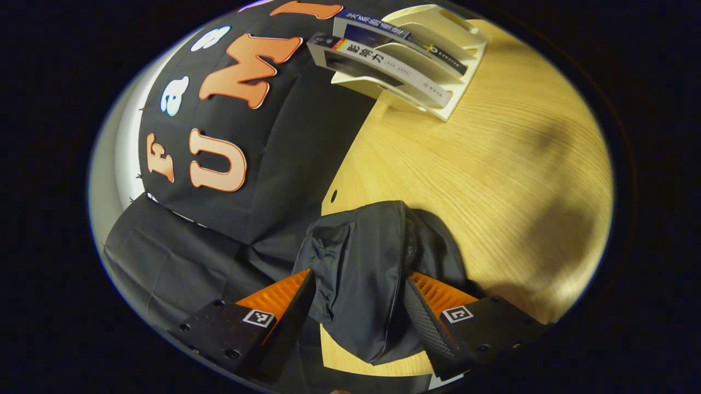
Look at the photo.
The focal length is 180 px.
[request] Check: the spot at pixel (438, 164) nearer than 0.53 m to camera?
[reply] yes
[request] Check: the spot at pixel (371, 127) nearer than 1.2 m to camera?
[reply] yes
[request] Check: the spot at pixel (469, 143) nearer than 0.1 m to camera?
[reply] no
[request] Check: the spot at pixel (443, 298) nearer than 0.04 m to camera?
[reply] no
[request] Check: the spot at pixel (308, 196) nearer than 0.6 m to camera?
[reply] no
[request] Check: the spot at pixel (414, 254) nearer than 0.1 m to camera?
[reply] no
